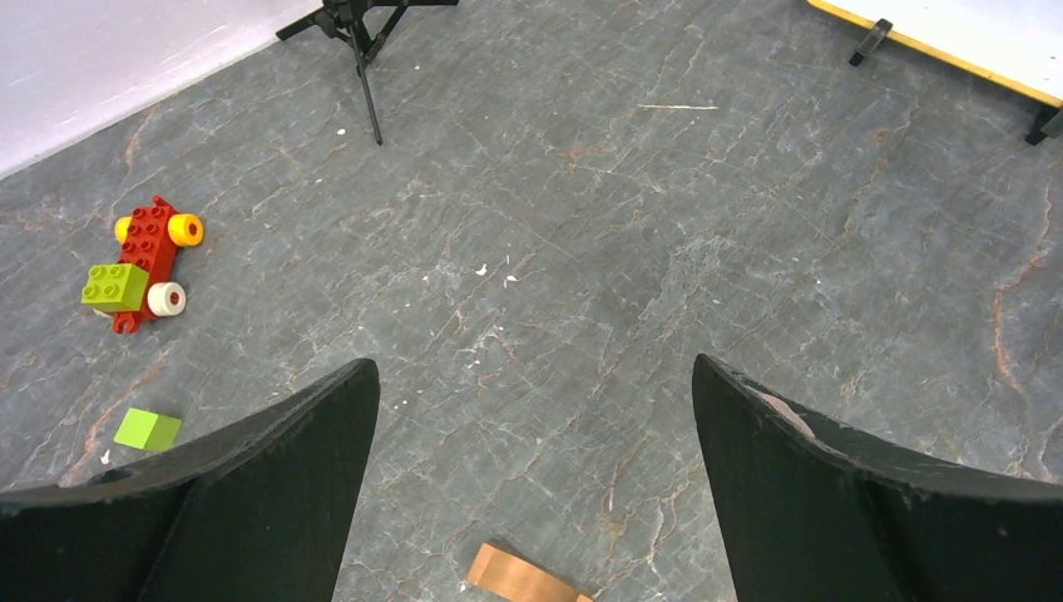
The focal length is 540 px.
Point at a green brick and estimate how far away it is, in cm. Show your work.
Pixel: (112, 294)
Edge pixels: (115, 265), (115, 311)
Apparent size = 311 - 265 = 46 px
Physical size ~ 3.5 cm
Distance from the camera = focal length * physical size / apparent size = 540 * 3.5 / 46 = 41.1 cm
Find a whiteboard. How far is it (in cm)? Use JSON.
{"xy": [994, 36], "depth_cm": 43.4}
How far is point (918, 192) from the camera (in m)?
0.433
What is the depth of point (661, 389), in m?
0.390
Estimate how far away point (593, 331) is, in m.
0.410
